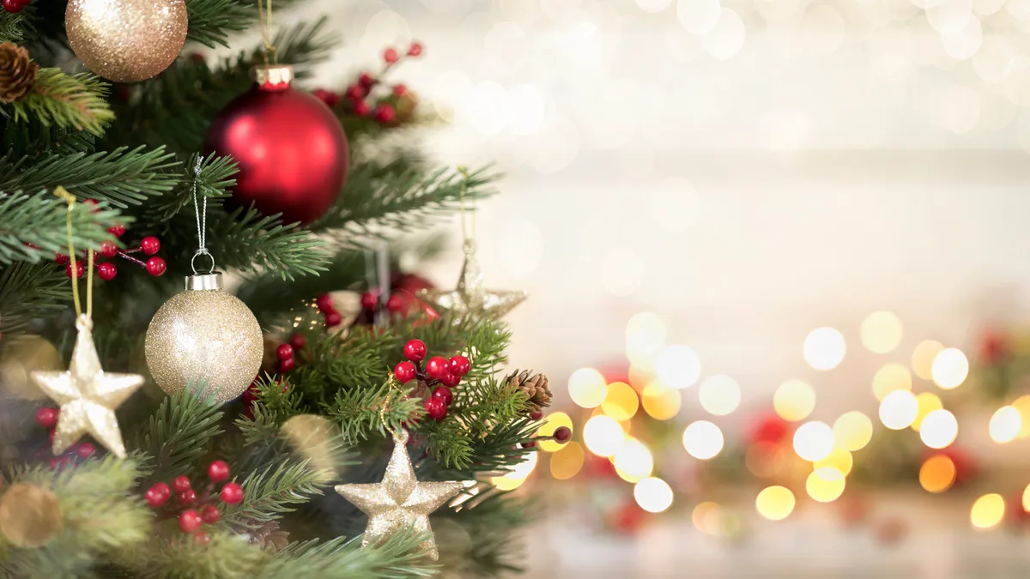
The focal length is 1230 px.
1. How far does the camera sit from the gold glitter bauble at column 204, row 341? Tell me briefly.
Close to 56.4 cm.
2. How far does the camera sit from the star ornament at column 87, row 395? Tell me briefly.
Close to 52.2 cm.
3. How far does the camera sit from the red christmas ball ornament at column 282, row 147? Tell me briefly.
Close to 64.2 cm.
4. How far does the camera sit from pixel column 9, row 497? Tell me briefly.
Close to 49.2 cm.
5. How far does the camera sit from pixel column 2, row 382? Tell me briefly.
Close to 60.7 cm.
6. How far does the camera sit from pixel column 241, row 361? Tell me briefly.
Close to 57.4 cm.
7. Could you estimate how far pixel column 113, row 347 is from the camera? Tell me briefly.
67.1 cm, roughly.
